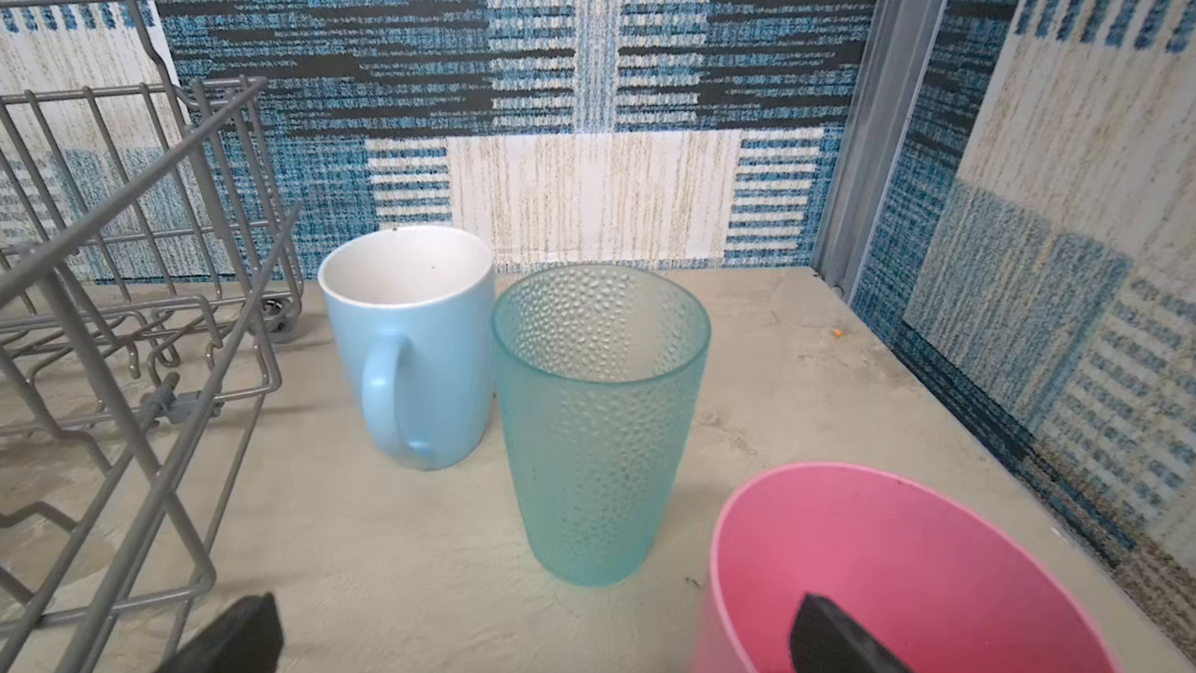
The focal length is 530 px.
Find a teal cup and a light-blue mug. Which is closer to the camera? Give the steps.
Teal cup: at (561, 387), depth ≈ 16.6 cm
Light-blue mug: at (408, 282), depth ≈ 29.9 cm
Compare the depths: 16.6 < 29.9
Closer to the camera: teal cup
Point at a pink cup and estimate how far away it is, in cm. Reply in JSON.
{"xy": [845, 532], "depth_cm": 15.6}
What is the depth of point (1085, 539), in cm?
29.5
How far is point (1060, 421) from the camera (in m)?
0.31
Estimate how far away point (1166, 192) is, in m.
0.25
